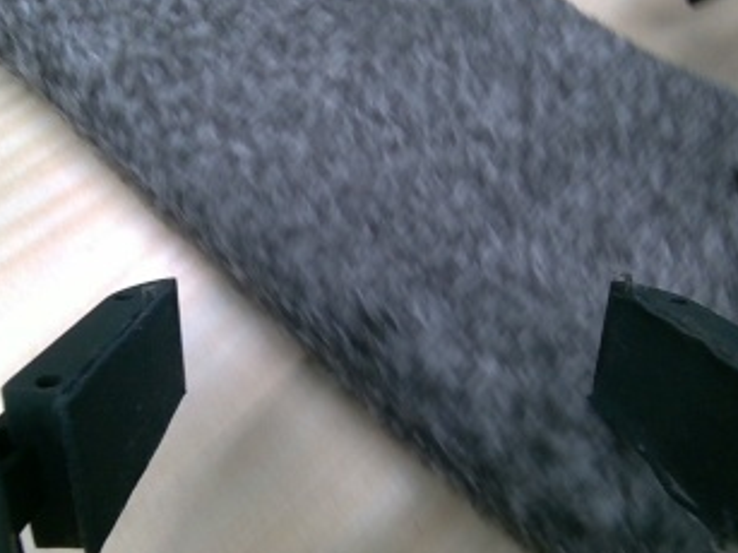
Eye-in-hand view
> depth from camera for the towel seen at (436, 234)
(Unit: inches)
Its depth is about 4.6 inches.
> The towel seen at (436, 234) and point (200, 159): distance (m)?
Estimated: 0.063 metres.
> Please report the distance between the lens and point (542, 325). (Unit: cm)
It's 10.7 centimetres away.
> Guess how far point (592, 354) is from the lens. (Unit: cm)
Point (592, 354) sits about 10.5 centimetres away.
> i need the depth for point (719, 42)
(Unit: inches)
I'd estimate 7.3 inches.
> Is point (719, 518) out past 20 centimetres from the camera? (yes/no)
no
